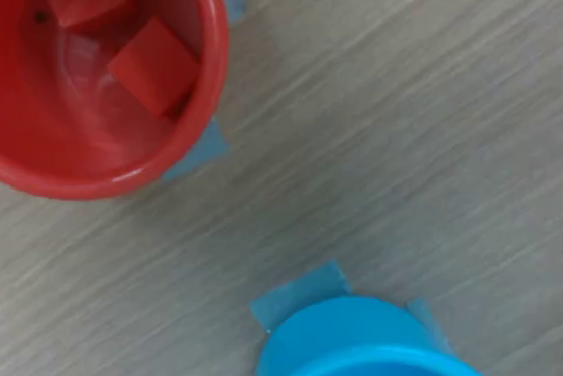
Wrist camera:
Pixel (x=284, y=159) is 0.000 meters above the tabletop.
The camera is 0.259 meters above the tabletop.
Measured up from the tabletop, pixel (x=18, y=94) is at 0.028 meters.
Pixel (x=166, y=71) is 0.032 meters above the tabletop.
